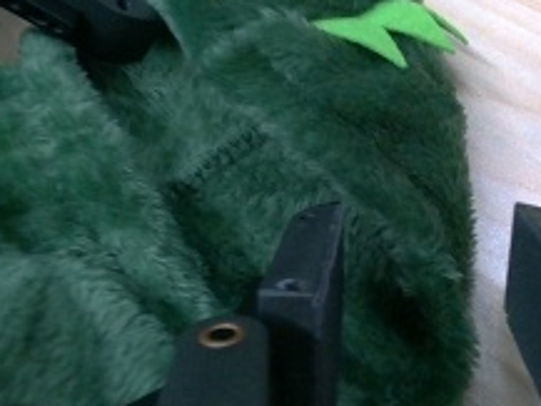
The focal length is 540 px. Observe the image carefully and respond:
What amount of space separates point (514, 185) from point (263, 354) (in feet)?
0.290

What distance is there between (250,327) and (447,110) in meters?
0.059

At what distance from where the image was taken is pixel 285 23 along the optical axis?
0.112m

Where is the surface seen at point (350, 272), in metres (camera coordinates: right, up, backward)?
(0.014, -0.012, -0.090)

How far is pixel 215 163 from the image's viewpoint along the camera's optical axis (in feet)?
0.383

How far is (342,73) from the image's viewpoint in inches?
4.36

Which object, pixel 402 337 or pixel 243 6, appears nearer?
pixel 402 337

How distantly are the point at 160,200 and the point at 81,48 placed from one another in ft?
0.221

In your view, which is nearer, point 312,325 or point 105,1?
point 312,325

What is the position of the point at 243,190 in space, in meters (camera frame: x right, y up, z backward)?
(-0.005, 0.002, -0.111)

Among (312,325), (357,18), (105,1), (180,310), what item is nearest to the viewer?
(312,325)

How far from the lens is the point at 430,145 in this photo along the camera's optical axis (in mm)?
110

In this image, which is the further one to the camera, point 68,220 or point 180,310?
point 68,220

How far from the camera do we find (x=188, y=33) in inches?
4.77

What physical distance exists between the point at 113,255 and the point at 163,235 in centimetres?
1.1

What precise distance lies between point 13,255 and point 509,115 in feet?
0.374

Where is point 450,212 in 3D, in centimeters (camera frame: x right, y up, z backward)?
(3.1, -0.2, -9.1)

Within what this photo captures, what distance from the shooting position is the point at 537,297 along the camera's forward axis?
0.078 meters

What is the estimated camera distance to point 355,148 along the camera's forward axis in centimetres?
9.1

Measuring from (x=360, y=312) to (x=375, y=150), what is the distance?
0.031 m

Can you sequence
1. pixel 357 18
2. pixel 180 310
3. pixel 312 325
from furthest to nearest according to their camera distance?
pixel 357 18, pixel 180 310, pixel 312 325

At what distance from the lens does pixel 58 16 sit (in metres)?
0.143

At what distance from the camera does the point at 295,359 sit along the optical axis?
70 millimetres
